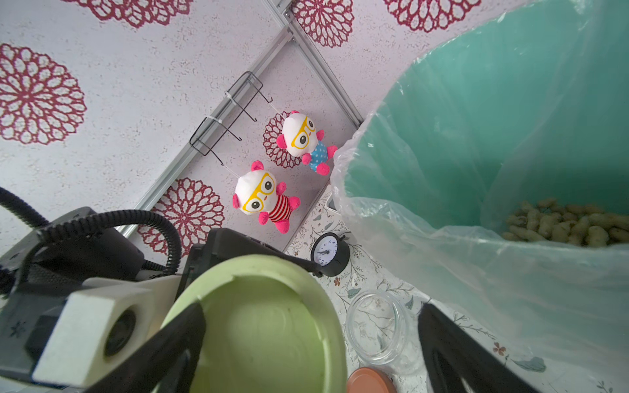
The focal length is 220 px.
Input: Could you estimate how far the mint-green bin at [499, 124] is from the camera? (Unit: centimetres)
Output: 25.7
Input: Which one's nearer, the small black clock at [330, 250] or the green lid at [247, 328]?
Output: green lid
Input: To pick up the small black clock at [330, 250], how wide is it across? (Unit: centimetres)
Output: 9.1
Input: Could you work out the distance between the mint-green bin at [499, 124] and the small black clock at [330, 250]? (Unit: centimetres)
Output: 36.5
